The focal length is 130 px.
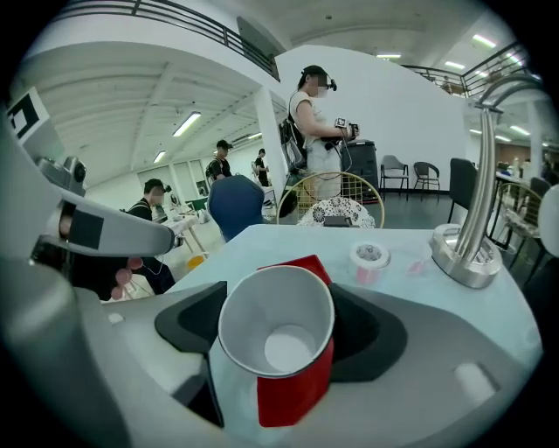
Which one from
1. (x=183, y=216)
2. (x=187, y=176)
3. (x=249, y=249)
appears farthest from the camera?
(x=187, y=176)

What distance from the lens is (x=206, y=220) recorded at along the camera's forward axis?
376.5cm

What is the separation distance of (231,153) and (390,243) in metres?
5.614

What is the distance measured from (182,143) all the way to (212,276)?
5.479m

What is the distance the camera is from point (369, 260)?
0.541 feet

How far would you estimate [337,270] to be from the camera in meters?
0.189

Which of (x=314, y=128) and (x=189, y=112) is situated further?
(x=189, y=112)

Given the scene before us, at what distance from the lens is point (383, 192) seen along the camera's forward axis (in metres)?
1.992

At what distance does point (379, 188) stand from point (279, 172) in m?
1.875

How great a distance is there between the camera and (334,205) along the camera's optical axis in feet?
2.337

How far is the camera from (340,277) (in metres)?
0.176

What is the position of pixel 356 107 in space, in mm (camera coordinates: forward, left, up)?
(1780, -1445, 2091)

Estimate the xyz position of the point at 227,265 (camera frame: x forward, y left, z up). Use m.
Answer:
(0.255, 0.106, -0.093)

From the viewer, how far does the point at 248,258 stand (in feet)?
0.872

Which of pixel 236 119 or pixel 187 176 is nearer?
pixel 236 119

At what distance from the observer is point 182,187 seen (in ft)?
15.415

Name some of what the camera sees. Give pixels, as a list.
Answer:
- cup (275, 332)

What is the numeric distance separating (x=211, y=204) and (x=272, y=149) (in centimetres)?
180.2
